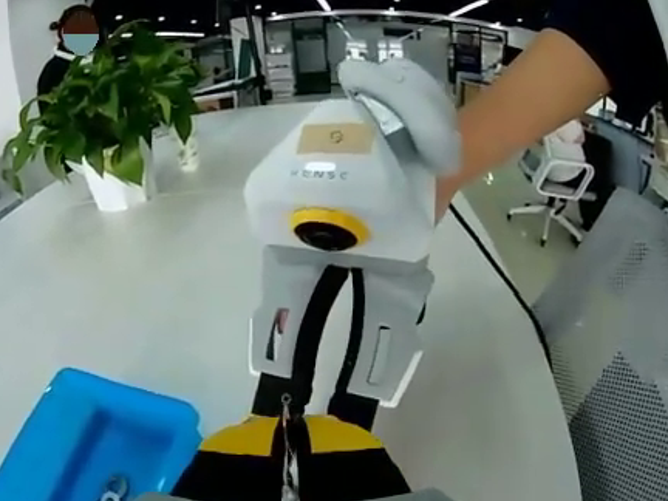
Q1. From this vantage point, how far off is the potted plant located at (105, 105)? Report lengths in inches.
A1. Around 13.2 in

Q2. From the camera, how far is the surface at (450, 192)? Report lengths in inches.
A2. Around 7.6 in

Q3. The surface at (416, 463) vs the surface at (354, 438), which is nearer the lens?
A3. The surface at (354, 438)

Q4. What depth would a depth sensor at the camera report for the surface at (229, 269)? Report lengths in inches.
A4. Around 13.8 in

Q5. Of the surface at (453, 19) and the surface at (494, 480), which has the smaller depth?
A5. The surface at (494, 480)

